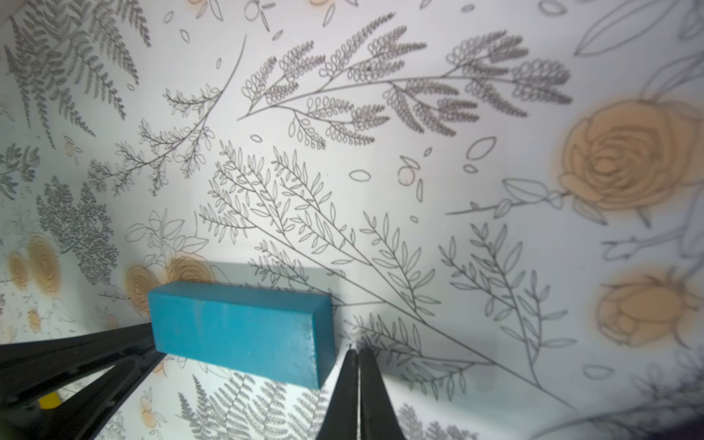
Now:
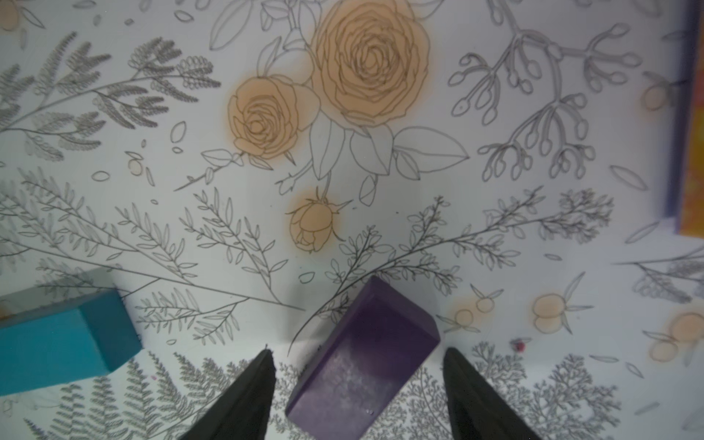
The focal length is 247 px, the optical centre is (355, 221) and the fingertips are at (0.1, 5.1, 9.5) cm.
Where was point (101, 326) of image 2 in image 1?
[321, 337]
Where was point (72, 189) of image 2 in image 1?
[322, 181]
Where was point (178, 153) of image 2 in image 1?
[469, 173]
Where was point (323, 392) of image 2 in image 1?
out of view
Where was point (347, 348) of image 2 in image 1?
out of view
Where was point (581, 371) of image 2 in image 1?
out of view
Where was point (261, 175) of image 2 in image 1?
[584, 227]
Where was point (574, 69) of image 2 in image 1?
out of view
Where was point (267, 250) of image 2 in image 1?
[550, 319]
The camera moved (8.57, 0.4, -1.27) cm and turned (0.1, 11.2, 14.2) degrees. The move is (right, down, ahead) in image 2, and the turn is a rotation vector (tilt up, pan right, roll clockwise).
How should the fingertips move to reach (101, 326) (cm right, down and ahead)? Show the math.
Match in image 1: (321, 337)
Lens distortion: small
With the camera's turn undone = (321, 337) rotated by (-0.1, -11.2, -14.2) degrees = (302, 353)
Shift in x = 302 - 101 = 201 px
Pixels from centre = 302 - 355 = -53 px
Depth = (focal length × move right - pixels from centre × move ahead) / shift = (247 × 8.57 - (-53) × (-1.27)) / 201 = (2116.79 - 67.31) / 201 = 2049.48 / 201 = 10.2 cm
Right of the camera ≈ -10.5 cm
Down from the camera ≈ 4.1 cm
Offset = (right, down, depth) - fingertips = (-10.5, 4.1, 10.2) - (0.1, 5.1, 9.5) = (-10.6, -1.0, 0.7) cm
Between the fingers? no
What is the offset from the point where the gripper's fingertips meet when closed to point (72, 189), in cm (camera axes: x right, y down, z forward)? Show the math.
Match in image 1: (322, 181)
Lens distortion: small
With the camera's turn undone = (322, 181) rotated by (-0.1, -11.2, -14.2) degrees = (262, 195)
Shift in x = 262 - 72 = 190 px
Pixels from centre = 262 - 355 = -93 px
Depth = (focal length × move right - pixels from centre × move ahead) / shift = (247 × 8.57 - (-93) × (-1.27)) / 190 = (2116.79 - 118.11) / 190 = 1998.68 / 190 = 10.5 cm
Right of the camera = (x - centre x) × depth / focal length = (72 - 355) × 10.5 / 247 = -12.0 cm
Down from the camera = (y - centre y) × depth / focal length = (189 - 221) × 10.5 / 247 = -1.4 cm
Offset = (right, down, depth) - fingertips = (-12.0, -1.4, 10.5) - (0.1, 5.1, 9.5) = (-12.1, -6.5, 1.0) cm
Between the fingers? no
